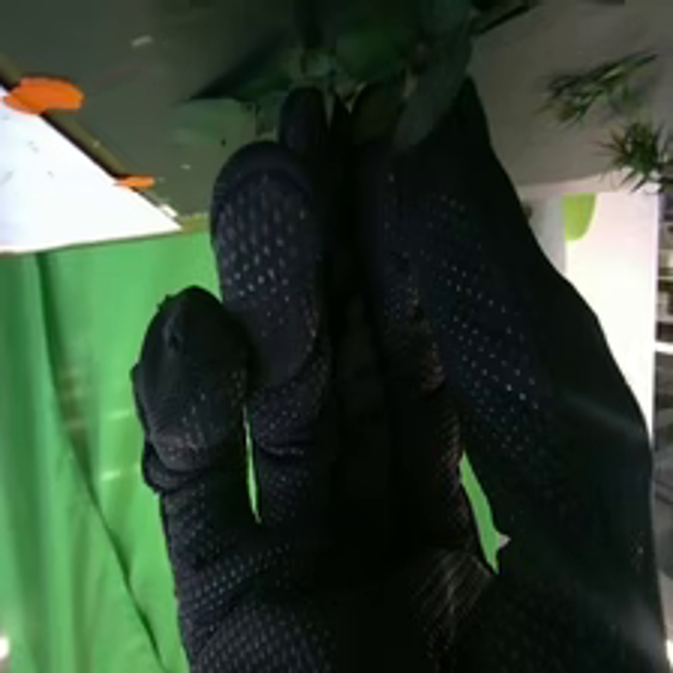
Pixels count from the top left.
Say the depth of point 31,446. I need it in m. Format: JSON
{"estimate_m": 1.112}

Quick one: depth of point 40,548? I need it in m. Format: JSON
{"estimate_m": 1.137}

Point 82,283 is how far from the camera? I need it in m. Format: JSON
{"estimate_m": 1.136}

Tell me the distance from the viewpoint to point 34,602. I need it in m. Format: JSON
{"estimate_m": 1.138}

Length of the straight line joining point 34,602 and point 82,283? I need it in m. Format: JSON
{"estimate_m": 0.626}

